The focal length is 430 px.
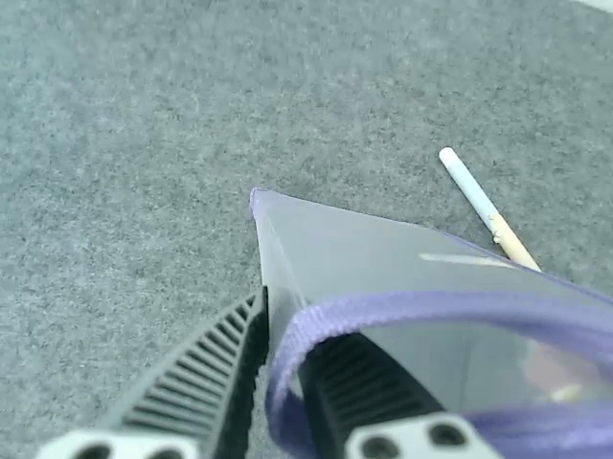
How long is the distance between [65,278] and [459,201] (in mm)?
278

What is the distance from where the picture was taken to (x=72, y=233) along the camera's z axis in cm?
29.2

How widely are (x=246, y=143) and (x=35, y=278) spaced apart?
6.62 inches

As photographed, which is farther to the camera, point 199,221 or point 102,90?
point 102,90

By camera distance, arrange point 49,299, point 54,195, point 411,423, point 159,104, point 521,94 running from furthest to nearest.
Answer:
point 521,94 > point 159,104 > point 54,195 > point 49,299 > point 411,423

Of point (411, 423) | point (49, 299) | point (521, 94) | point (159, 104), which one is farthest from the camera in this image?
point (521, 94)

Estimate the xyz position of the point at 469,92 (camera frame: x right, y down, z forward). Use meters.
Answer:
(0.137, -0.115, 0.361)

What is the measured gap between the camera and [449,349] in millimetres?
247

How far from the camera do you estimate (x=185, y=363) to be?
0.309 feet

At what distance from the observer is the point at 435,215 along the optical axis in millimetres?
317

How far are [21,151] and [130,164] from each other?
78 millimetres

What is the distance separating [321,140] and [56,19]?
0.242m

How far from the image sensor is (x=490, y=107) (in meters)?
0.357

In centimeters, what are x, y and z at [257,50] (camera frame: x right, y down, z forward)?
(-4.0, -15.0, 36.1)

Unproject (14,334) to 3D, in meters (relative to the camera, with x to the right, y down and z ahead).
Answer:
(-0.179, 0.064, 0.267)

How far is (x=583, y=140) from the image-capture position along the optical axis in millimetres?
352

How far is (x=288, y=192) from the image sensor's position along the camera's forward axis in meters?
0.315

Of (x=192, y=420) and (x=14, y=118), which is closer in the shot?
(x=192, y=420)

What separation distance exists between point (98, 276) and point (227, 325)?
207 millimetres

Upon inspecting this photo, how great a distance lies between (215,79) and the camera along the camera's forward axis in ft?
1.137

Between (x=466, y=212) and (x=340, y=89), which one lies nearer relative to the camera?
(x=466, y=212)

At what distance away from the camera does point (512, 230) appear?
31.7 centimetres

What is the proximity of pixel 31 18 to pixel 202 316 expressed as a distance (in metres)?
0.291
